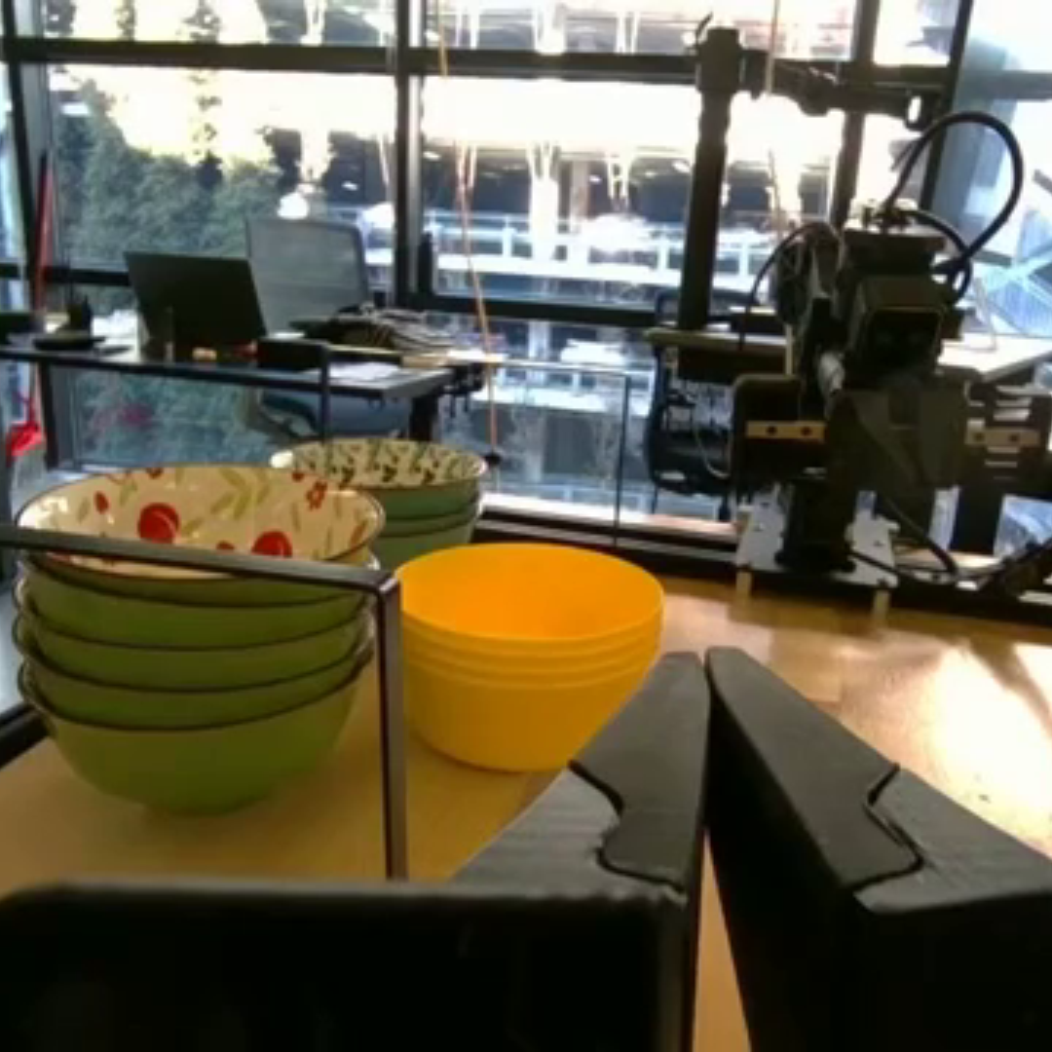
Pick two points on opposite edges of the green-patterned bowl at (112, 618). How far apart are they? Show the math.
Actual span ~ 9.8 cm
Opposite edges: (23, 605), (335, 626)
Span in pixels = sqrt((335 - 23)**2 + (626 - 605)**2) = 313 px
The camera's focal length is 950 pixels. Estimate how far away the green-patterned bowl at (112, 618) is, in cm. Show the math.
Distance = focal length * actual span / span in pixels = 950 * 9.8 / 313 = 29.7 cm
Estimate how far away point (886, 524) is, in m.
0.811
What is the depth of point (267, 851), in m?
0.341
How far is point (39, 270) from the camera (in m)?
3.415
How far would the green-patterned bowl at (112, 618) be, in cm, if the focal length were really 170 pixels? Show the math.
Distance = focal length * actual span / span in pixels = 170 * 9.8 / 313 = 5.3 cm
